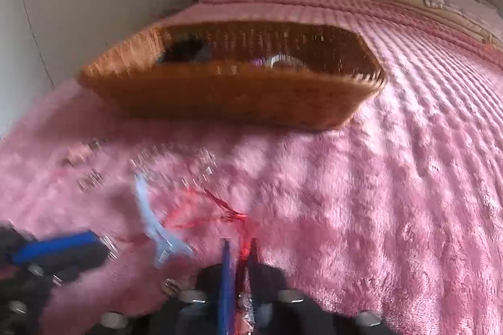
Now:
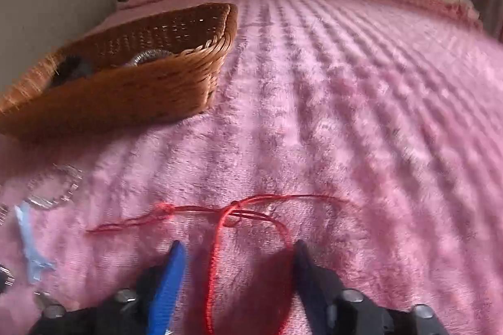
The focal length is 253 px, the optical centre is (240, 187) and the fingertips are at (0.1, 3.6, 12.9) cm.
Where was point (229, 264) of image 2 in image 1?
[380, 268]
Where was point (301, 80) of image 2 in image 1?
[411, 120]
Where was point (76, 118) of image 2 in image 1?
[200, 103]
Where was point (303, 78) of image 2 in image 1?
[413, 119]
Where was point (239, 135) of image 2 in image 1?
[375, 159]
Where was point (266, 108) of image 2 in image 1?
[391, 140]
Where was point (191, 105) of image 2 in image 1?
[333, 122]
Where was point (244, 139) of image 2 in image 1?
[379, 164]
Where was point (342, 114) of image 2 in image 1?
[444, 158]
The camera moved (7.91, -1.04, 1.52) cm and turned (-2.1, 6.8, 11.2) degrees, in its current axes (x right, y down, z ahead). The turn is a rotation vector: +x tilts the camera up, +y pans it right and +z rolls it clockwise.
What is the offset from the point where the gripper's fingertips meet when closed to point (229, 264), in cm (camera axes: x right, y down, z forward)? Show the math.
Same point in image 1: (380, 268)
Lens distortion: too large to triangulate
Depth by eye ≈ 11.9 cm
Right of the camera = (x - centre x) * depth / focal length = (229 - 240) * 11.9 / 253 = -0.5 cm
Down from the camera = (y - centre y) * depth / focal length = (264 - 187) * 11.9 / 253 = 3.6 cm
From the fingertips = (right, down, depth) - fingertips = (-0.5, 3.6, 11.9) - (0.1, 3.6, 12.9) = (-0.6, 0.0, -1.0) cm
Between the fingers? yes
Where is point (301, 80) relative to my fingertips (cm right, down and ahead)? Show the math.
Same point in image 1: (411, 120)
Lens distortion: too large to triangulate
Depth by eye ≈ 21.4 cm
Right of the camera ≈ 5.6 cm
Down from the camera ≈ -9.9 cm
From the fingertips = (right, down, depth) - fingertips = (5.6, -9.9, 21.4) - (0.1, 3.6, 12.9) = (5.5, -13.5, 8.5) cm
Between the fingers? no
